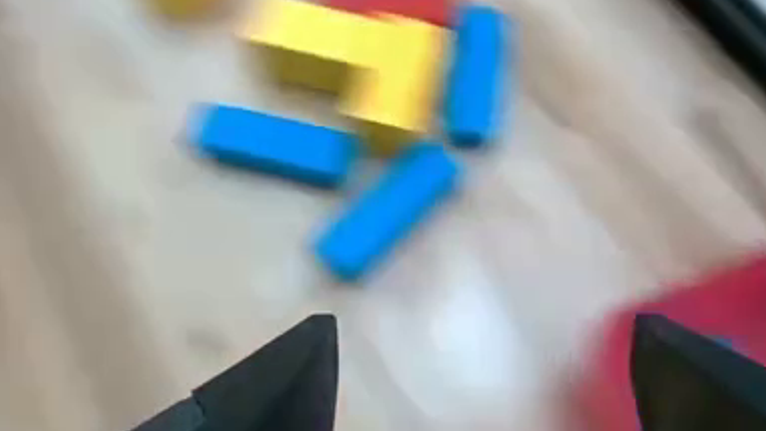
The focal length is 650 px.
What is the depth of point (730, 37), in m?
0.341
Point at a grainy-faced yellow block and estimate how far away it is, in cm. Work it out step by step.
Location: (311, 39)
Opposite edges: (245, 30), (366, 59)
Size in the image = sqrt((366 - 245)^2 + (59 - 30)^2) = 124 px
Real size ≈ 6.2 cm
Depth = focal length * real size / size in the image = 650 * 6.2 / 124 = 32.5 cm
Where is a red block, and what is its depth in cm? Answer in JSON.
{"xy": [422, 1], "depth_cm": 33.9}
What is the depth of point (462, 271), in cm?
29.9
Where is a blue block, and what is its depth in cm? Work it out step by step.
Location: (381, 217)
Opposite edges: (328, 266), (446, 154)
Size in the image = sqrt((446 - 328)^2 + (266 - 154)^2) = 163 px
Real size ≈ 7.5 cm
Depth = focal length * real size / size in the image = 650 * 7.5 / 163 = 29.9 cm
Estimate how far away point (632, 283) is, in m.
0.297
